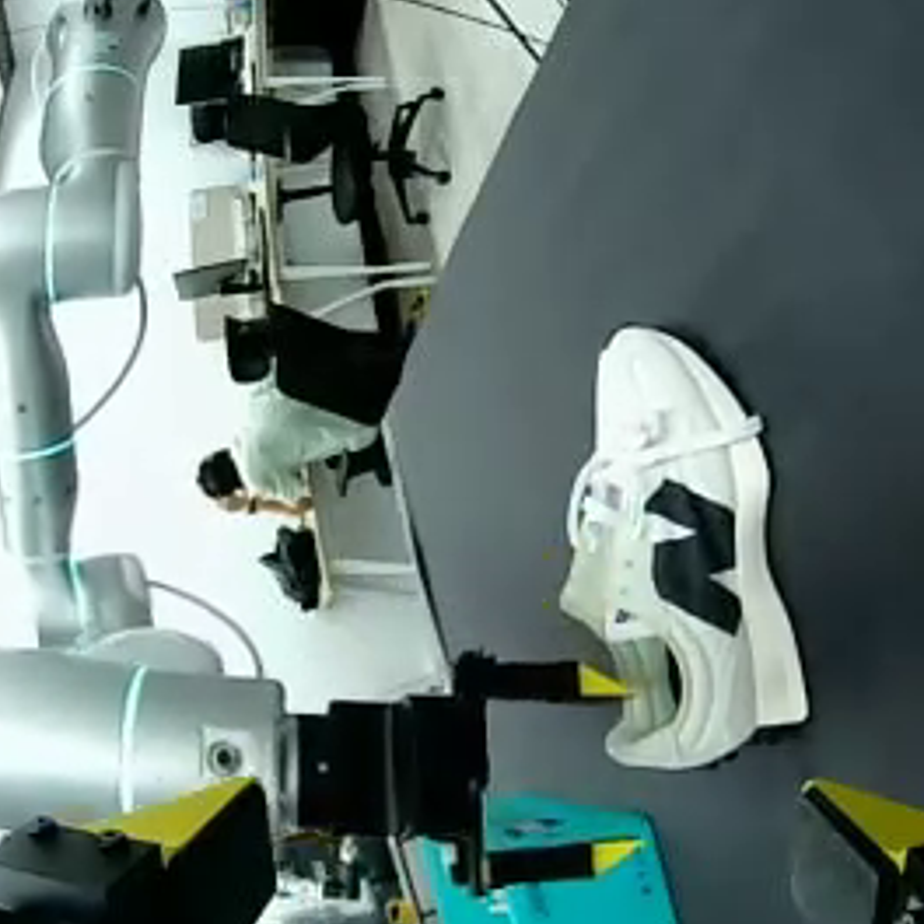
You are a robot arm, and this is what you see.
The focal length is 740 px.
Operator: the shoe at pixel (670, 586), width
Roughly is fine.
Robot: roughly 12 centimetres
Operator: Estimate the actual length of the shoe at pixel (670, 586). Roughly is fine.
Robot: roughly 28 centimetres
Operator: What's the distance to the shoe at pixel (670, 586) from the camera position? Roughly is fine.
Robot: roughly 43 centimetres
